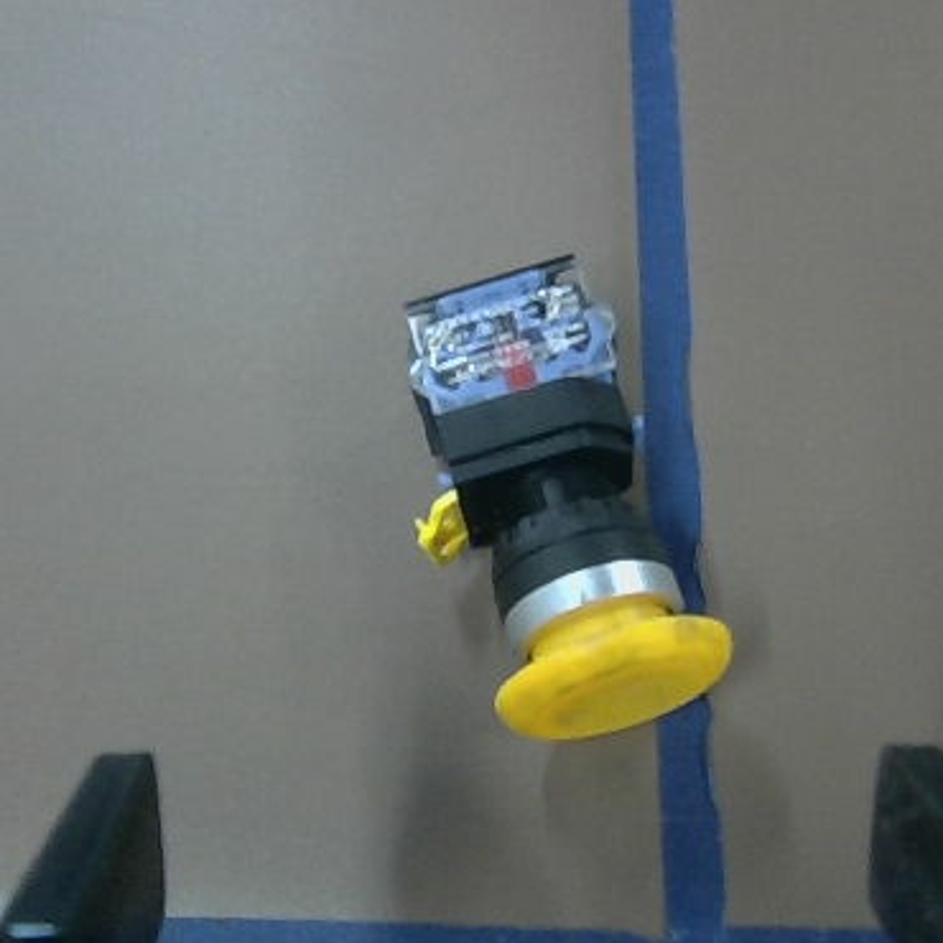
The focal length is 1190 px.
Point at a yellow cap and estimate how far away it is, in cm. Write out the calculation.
Position in the image: (620, 661)
Edges: (494, 704), (724, 627)
Apparent span = sqrt((724 - 494)^2 + (704 - 627)^2) = 243 px
Real span: about 3.7 cm
Depth = focal length * real span / apparent span = 1190 * 3.7 / 243 = 18.1 cm
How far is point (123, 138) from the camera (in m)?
0.27
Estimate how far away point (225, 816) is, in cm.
20.9
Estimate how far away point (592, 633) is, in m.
0.18
